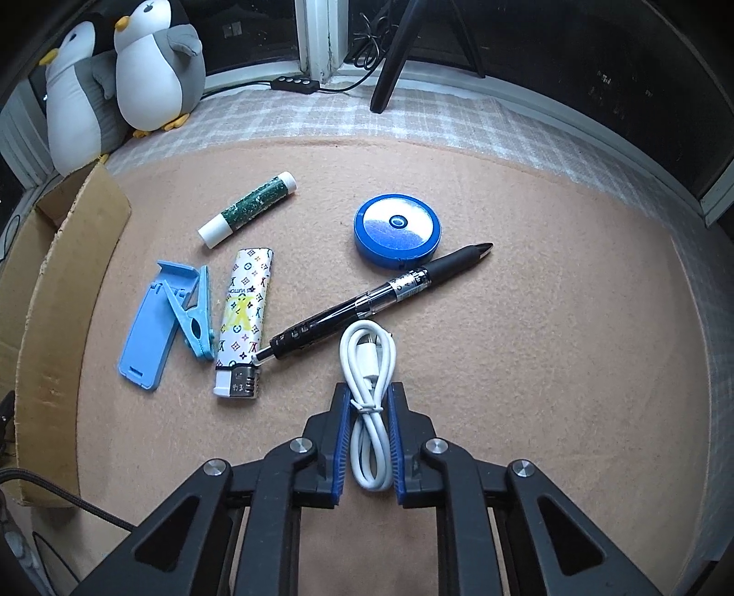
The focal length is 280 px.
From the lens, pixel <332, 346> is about 5.5 in away.
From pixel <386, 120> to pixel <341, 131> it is 1.9 in.
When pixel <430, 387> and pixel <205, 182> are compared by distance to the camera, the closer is pixel <430, 387>.
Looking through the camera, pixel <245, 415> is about 4.9 in away.
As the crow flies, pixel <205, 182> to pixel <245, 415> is 7.3 in.
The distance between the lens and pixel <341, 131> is 8.3 in.
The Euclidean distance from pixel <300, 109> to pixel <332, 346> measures 10.0 in.
